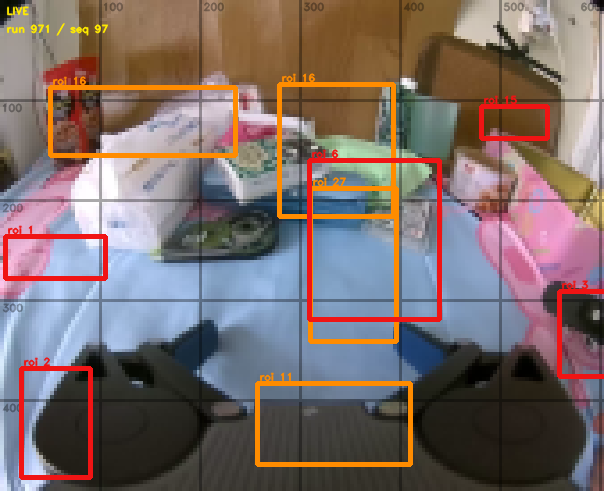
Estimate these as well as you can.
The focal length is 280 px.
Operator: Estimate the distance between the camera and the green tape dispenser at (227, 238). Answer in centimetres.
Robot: 19.9
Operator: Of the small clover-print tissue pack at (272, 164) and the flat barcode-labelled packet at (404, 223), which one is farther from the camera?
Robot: flat barcode-labelled packet
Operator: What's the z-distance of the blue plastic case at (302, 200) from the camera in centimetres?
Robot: 21.6
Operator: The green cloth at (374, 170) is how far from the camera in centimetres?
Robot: 27.9
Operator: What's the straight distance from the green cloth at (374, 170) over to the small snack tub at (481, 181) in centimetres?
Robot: 13.2
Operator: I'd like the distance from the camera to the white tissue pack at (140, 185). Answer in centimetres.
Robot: 17.3
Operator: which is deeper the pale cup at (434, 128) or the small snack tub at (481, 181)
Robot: pale cup
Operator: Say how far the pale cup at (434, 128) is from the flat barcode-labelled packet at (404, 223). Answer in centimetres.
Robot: 26.7
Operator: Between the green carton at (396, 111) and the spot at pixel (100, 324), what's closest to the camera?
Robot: spot at pixel (100, 324)
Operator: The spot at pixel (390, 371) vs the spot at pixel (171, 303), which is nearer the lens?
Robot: spot at pixel (390, 371)
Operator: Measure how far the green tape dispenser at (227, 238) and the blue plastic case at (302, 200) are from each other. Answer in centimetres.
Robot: 6.5
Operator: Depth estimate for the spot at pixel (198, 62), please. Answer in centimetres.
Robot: 39.9
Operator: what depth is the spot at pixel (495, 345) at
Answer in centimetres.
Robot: 15.4
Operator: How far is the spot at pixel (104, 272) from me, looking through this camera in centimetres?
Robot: 17.5
